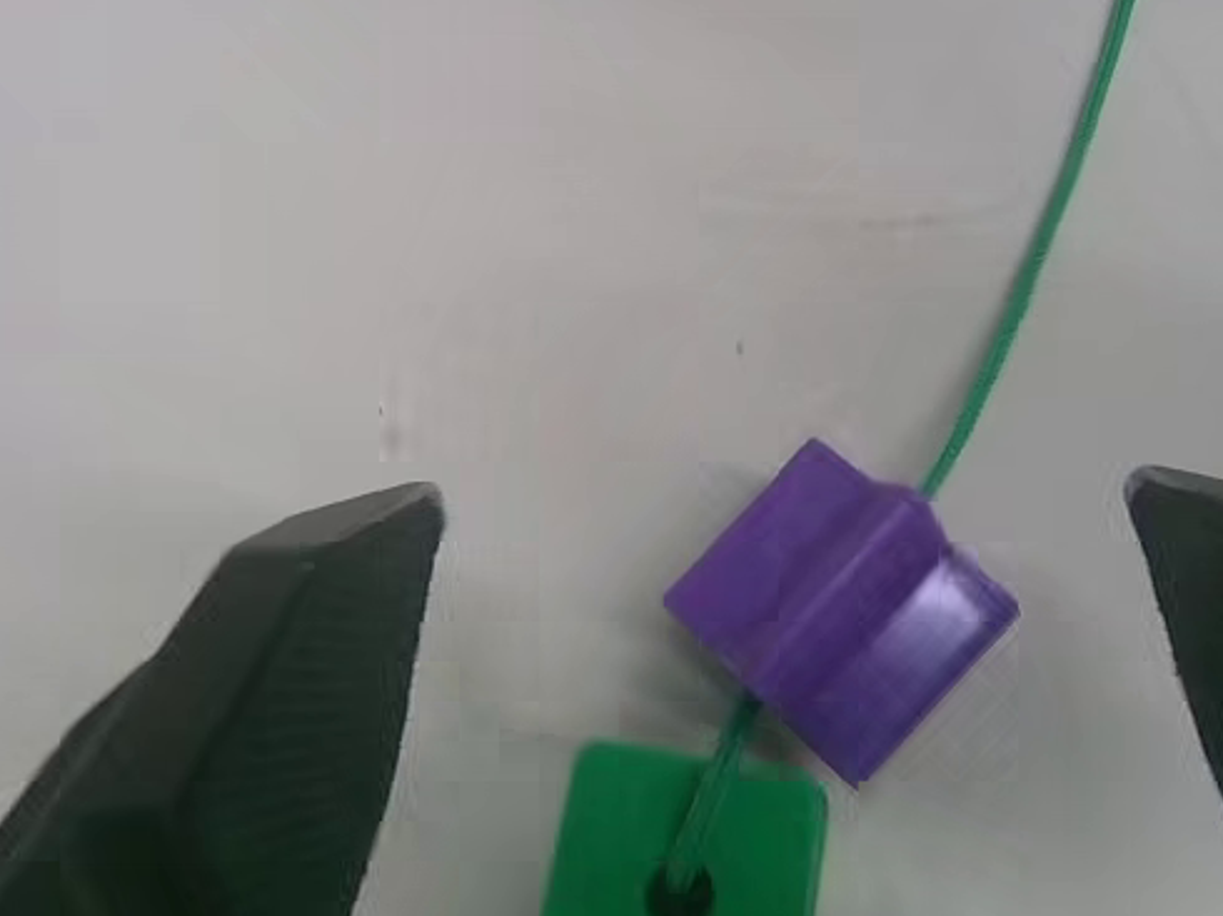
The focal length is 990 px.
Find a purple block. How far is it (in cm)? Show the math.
Position in the image: (834, 597)
Opposite edges: (746, 509), (942, 694)
Size in pixels = √((942 − 746)² + (694 − 509)²) = 270 px
Actual size ≈ 3.0 cm
Distance from the camera = focal length × actual size ÷ size in pixels = 990 × 3.0 ÷ 270 = 11.0 cm
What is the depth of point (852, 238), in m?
0.149
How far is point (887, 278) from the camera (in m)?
0.146
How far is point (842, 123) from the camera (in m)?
0.156
